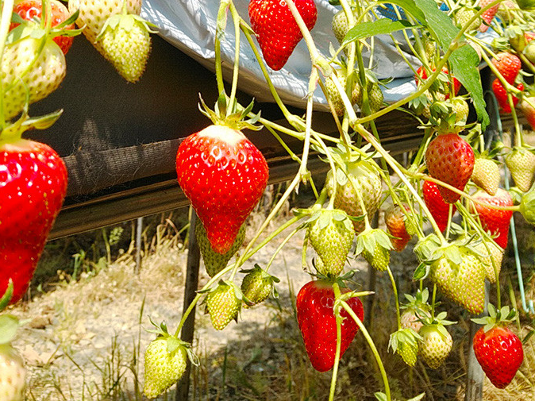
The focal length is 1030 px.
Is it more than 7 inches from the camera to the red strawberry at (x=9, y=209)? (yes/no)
yes
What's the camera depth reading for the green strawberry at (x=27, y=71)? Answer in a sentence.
It's roughly 13.5 inches from the lens.
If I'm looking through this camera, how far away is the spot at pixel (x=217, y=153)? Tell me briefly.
18.5 inches or so.
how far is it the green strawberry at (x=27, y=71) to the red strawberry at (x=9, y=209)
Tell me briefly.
Around 1.9 inches, point to point.
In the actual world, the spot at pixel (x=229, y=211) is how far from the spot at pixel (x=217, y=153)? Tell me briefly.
Approximately 1.1 inches.
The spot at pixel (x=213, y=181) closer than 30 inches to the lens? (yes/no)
yes
